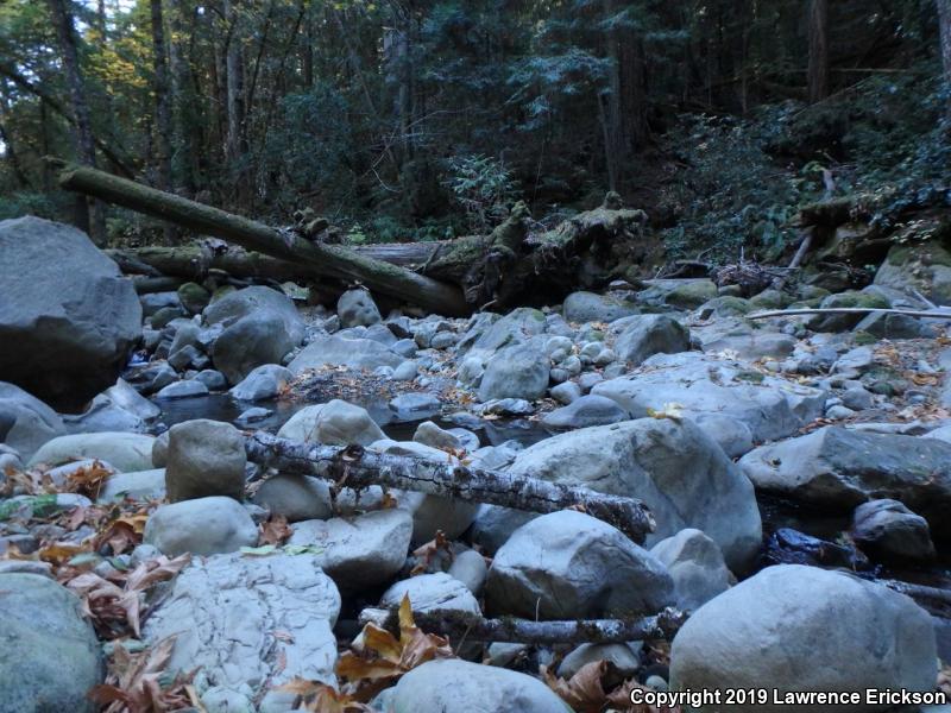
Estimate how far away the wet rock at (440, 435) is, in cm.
427.0
